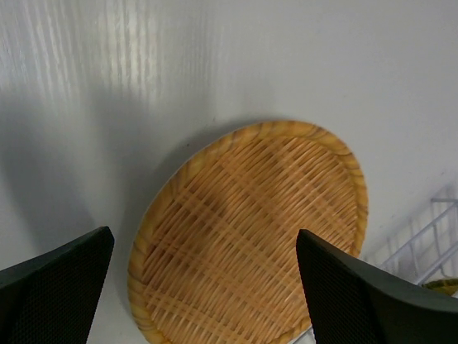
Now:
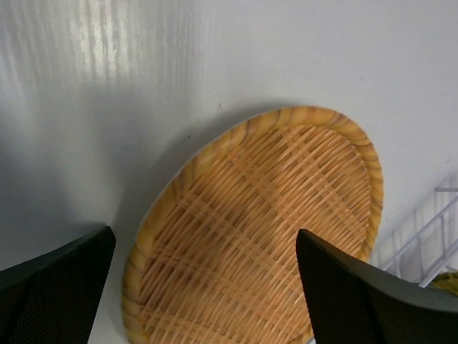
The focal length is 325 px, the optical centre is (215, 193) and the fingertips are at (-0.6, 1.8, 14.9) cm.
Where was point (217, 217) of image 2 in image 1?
[211, 214]
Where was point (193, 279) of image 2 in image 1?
[190, 267]
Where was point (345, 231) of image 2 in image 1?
[333, 234]
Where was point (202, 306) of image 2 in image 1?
[199, 292]
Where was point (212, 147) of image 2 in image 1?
[203, 153]
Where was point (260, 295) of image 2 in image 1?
[254, 288]
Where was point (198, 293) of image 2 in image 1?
[195, 281]
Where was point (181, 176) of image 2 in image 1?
[177, 176]
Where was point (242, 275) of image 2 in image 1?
[236, 268]
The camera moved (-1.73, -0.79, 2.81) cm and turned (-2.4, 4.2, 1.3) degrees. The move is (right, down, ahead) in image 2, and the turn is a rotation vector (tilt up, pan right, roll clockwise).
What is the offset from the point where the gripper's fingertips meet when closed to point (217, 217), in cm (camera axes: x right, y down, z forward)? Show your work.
In image 1: (211, 214)
Lens distortion: small
Without the rotation = (211, 214) rotated by (2.4, -4.2, -1.3) degrees = (187, 201)
Shift in x = 187 − 217 = -30 px
Pixels from centre = 187 − 215 = -28 px
Depth = (focal length × move right − pixels from centre × move ahead) ÷ shift = (325 × (-1.73) − (-28) × 2.81) ÷ (-30) = (-562.25 − (-78.68)) ÷ (-30) = -483.57 ÷ (-30) = 16.1 cm
Right of the camera = (x − centre x) × depth ÷ focal length = (217 − 215) × 16.1 ÷ 325 = 0.1 cm
Down from the camera = (y − centre y) × depth ÷ focal length = (217 − 193) × 16.1 ÷ 325 = 1.2 cm
Offset = (right, down, depth) − fingertips = (0.1, 1.2, 16.1) − (-0.6, 1.8, 14.9) = (0.7, -0.6, 1.2) cm
Would closing now pinch that exact spot? maybe
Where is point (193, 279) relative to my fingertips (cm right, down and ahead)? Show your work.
In image 1: (190, 267)
Lens distortion: small
Without the rotation = (190, 267) rotated by (2.4, -4.2, -1.3) degrees = (168, 254)
Shift in x = 168 − 193 = -25 px
Pixels from centre = 168 − 215 = -47 px
Depth = (focal length × move right − pixels from centre × move ahead) ÷ shift = (325 × (-1.73) − (-47) × 2.81) ÷ (-25) = (-562.25 − (-132.07)) ÷ (-25) = -430.18 ÷ (-25) = 17.2 cm
Right of the camera = (x − centre x) × depth ÷ focal length = (193 − 215) × 17.2 ÷ 325 = -1.2 cm
Down from the camera = (y − centre y) × depth ÷ focal length = (279 − 193) × 17.2 ÷ 325 = 4.6 cm
Offset = (right, down, depth) − fingertips = (-1.2, 4.6, 17.2) − (-0.6, 1.8, 14.9) = (-0.6, 2.8, 2.3) cm
Would closing now pinch that exact spot? no
